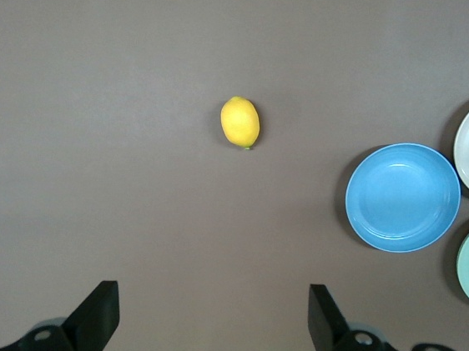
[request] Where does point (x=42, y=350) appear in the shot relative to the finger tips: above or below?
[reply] below
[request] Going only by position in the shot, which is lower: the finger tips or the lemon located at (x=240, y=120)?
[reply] the finger tips
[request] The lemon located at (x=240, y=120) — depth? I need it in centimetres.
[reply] 52.7 centimeters
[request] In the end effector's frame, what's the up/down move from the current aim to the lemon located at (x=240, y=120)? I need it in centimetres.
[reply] 12.3 centimeters up
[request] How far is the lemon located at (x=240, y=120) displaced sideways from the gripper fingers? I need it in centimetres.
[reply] 2.0 centimeters to the right
